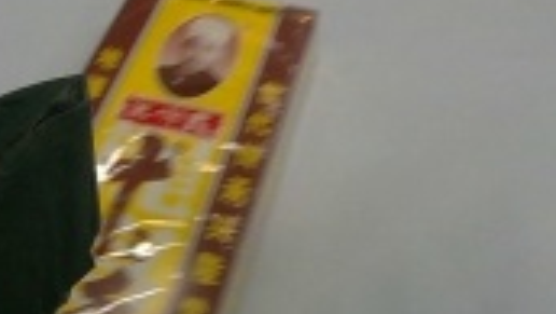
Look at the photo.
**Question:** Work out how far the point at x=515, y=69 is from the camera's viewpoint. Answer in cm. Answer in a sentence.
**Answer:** Measured from the camera, the point at x=515, y=69 is 23.0 cm away.

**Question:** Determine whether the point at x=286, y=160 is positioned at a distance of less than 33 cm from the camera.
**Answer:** yes

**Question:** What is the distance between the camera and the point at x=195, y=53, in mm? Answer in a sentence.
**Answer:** The distance between the lens and the point at x=195, y=53 is 203 mm.

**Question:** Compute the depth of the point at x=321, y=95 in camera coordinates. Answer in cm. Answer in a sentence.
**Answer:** The point at x=321, y=95 appears at a camera distance of 22.5 cm.

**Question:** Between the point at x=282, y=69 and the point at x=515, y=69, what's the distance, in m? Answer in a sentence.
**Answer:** The point at x=282, y=69 and the point at x=515, y=69 sit about 0.084 m from each other.

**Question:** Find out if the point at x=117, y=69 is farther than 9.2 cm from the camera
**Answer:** yes

